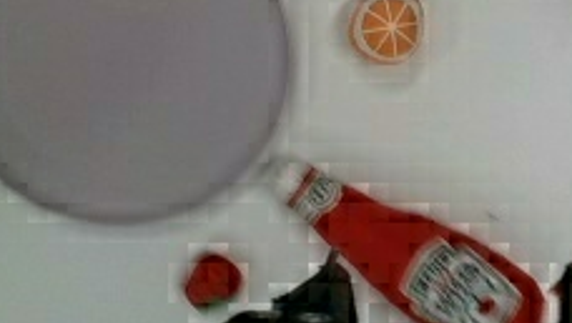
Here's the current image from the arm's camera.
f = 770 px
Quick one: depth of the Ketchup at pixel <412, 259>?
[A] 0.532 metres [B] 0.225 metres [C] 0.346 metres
A

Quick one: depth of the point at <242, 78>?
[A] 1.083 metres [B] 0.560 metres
B

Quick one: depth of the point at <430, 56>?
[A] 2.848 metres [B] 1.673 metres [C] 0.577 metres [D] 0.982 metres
C

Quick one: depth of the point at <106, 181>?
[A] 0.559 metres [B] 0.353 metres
A

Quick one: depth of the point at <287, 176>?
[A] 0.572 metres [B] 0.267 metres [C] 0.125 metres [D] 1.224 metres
A

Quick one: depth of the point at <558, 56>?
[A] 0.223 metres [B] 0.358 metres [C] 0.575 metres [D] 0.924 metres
C

